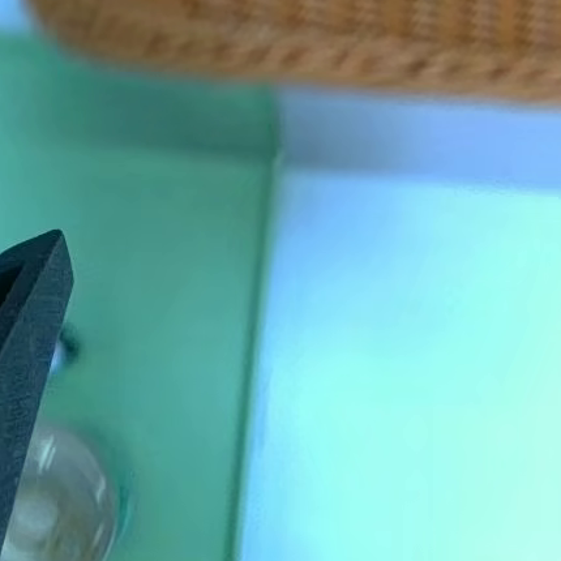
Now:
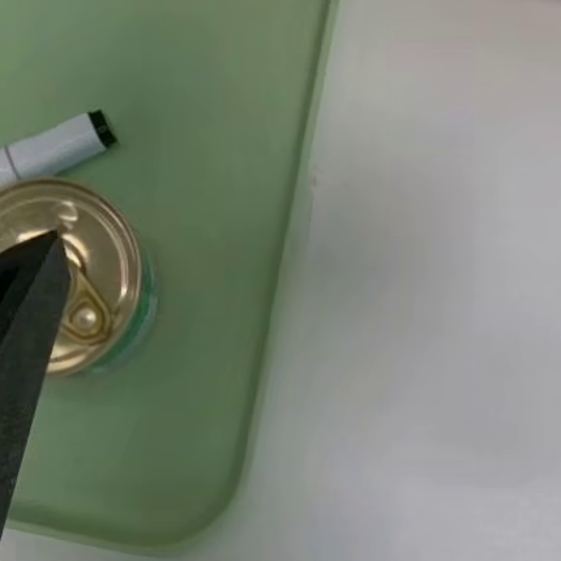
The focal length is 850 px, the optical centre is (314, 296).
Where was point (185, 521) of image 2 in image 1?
out of view
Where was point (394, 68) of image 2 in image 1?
[332, 267]
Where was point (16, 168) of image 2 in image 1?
out of view
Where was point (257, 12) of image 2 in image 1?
[202, 220]
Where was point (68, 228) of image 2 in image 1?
[44, 464]
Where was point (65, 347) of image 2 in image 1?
out of view
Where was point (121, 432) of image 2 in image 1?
out of view
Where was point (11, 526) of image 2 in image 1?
out of view
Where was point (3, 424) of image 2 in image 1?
on the gripper
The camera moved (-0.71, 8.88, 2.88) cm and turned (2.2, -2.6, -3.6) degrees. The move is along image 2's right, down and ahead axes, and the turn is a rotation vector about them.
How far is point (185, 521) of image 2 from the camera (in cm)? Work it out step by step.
Match in image 1: out of view, so can't triangulate
Depth by eye ~ 29.5 cm
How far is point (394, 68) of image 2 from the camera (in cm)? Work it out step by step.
Match in image 1: (332, 267)
Lens distortion: small
Without the rotation = (332, 267) rotated by (-2.2, 2.6, 3.6) degrees = (371, 302)
Parallax in y = 302 - 68 = 234 px
Pixels from centre = 302 - 296 = 6 px
Depth = (focal length * move down - pixels from centre * move ahead) / parallax = (850 * 8.88 - 6 * 2.88) / 234 = (7548 - 17.28) / 234 = 7530.72 / 234 = 32.2 cm
